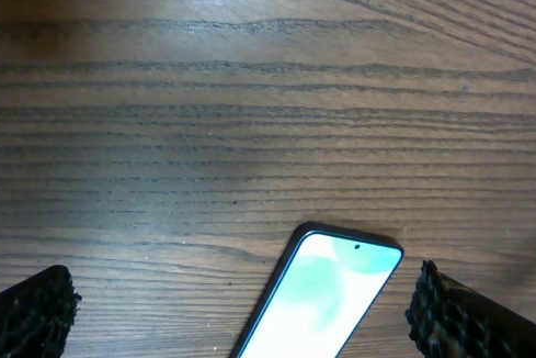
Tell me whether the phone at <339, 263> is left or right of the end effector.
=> Right, as far as I can tell.
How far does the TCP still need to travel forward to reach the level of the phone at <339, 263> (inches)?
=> About 3.4 inches.
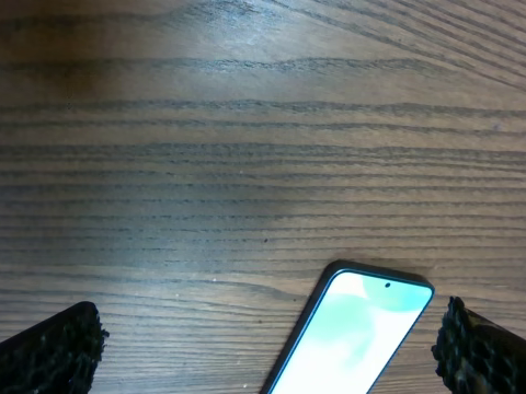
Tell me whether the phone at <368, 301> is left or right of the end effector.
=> Right, as far as I can tell.
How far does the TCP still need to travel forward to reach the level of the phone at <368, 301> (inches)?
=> About 3.4 inches.
